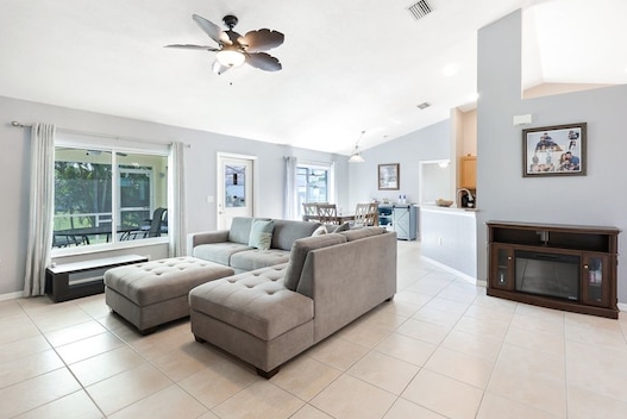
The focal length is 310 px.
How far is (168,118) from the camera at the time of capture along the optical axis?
4.71 m

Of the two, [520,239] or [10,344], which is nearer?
[10,344]

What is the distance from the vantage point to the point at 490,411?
5.82 feet

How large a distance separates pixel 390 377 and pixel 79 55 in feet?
13.0

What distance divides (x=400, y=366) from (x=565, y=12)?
14.0ft

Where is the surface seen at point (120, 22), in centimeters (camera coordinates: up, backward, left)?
(164, -265, 169)

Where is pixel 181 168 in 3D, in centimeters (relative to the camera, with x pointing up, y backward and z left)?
(67, -500, 213)

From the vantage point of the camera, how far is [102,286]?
12.6 ft

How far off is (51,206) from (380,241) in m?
3.89

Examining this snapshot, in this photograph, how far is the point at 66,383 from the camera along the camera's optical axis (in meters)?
2.03

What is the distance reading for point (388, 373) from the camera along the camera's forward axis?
213 centimetres

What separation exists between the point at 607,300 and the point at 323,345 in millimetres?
2767

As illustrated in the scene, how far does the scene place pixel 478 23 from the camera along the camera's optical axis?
3.67m

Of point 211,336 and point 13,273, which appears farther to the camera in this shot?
point 13,273

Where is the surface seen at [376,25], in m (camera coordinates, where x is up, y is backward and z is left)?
(2.00, -3.30, -0.68)

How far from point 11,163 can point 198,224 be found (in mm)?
2500

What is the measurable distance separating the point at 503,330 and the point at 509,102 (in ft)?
8.56

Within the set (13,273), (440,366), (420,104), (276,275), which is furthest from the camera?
(420,104)

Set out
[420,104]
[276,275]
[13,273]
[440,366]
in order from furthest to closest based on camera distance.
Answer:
[420,104] → [13,273] → [276,275] → [440,366]

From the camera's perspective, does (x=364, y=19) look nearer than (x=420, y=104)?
Yes

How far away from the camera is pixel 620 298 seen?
10.6 feet

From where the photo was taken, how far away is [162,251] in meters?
4.99

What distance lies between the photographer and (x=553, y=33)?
3939 mm
